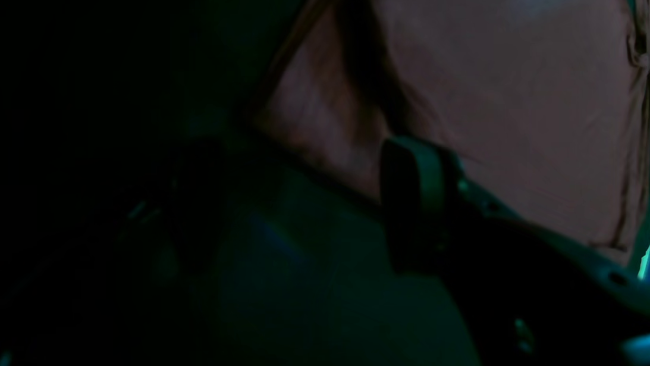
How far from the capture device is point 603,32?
37.3 centimetres

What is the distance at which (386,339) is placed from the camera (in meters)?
0.213

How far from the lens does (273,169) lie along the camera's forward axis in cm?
14.7

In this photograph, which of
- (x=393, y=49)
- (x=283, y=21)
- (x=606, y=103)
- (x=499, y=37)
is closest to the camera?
(x=283, y=21)

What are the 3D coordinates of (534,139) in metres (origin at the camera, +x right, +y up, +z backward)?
(0.189, 0.039, -0.300)

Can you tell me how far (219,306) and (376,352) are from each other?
116 mm

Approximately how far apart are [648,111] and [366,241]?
2.033ft

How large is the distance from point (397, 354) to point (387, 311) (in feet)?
0.121

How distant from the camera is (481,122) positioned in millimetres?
245

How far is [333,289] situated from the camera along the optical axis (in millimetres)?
182

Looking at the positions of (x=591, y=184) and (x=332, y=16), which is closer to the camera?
(x=332, y=16)

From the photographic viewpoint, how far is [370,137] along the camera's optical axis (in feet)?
0.564

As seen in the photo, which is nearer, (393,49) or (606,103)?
(393,49)

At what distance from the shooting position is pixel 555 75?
312 mm

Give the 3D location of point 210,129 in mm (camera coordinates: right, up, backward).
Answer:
(-45, 21, -124)

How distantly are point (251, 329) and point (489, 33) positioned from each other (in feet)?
0.827

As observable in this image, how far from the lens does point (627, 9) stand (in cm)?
41.3

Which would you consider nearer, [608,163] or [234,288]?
[234,288]

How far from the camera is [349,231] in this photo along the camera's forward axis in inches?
7.14

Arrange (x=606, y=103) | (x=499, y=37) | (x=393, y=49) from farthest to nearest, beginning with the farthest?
(x=606, y=103)
(x=499, y=37)
(x=393, y=49)

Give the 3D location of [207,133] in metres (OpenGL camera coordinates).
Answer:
(-0.046, 0.019, -0.123)

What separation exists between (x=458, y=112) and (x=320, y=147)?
0.400ft

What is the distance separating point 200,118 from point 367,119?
86mm
